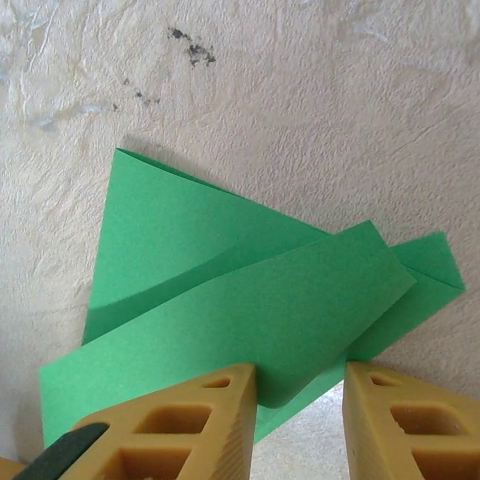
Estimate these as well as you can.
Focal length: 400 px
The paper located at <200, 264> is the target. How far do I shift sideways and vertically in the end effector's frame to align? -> left 2.5 cm, then up 2.4 cm
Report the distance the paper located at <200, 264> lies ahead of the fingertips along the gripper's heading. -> 1.3 cm
